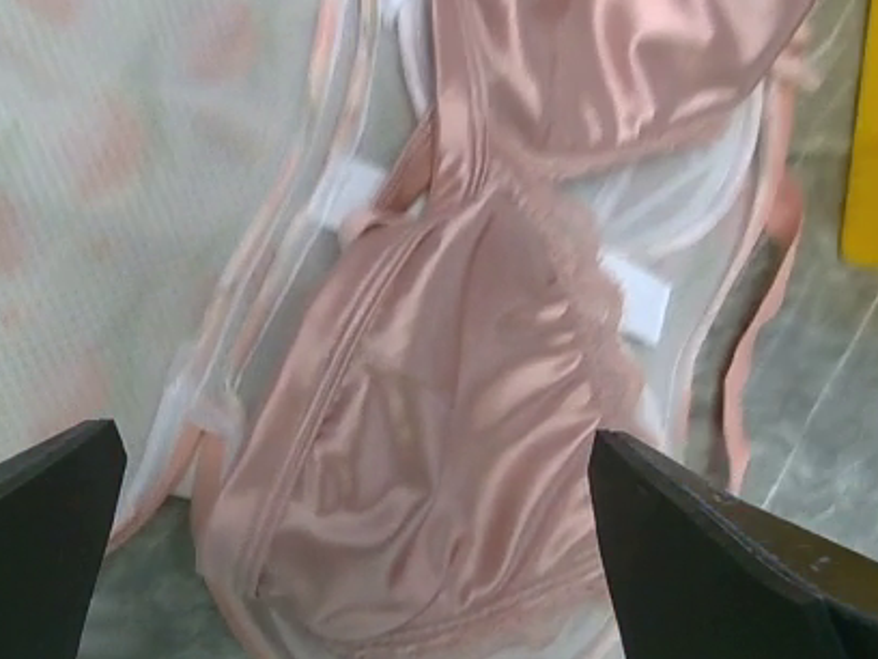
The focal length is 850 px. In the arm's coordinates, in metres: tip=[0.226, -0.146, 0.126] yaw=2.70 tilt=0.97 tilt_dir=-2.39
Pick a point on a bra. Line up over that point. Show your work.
Bra: at (397, 533)
Where the gripper would land: (197, 405)
Offset right in the picture ≈ 0.043 m
Offset up in the picture ≈ -0.033 m
Picture right, in the arm's axes = (cos(yaw), sin(yaw)) = (cos(2.70), sin(2.70)) = (-0.904, 0.427)
Picture up, in the arm's axes = (-sin(yaw), cos(yaw)) = (-0.427, -0.904)
Move = offset right × picture right + offset up × picture up = 0.043 × (-0.904, 0.427) + (-0.033) × (-0.427, -0.904) = (-0.025, 0.048) m
Target = tip + move = (0.226, -0.146) + (-0.025, 0.048) = (0.201, -0.098) m
Distance to move = √((-0.025)² + 0.048²) = 0.054 m
Lined up before the move (within 0.02 m)? 0.054 ≥ 0.02, so no
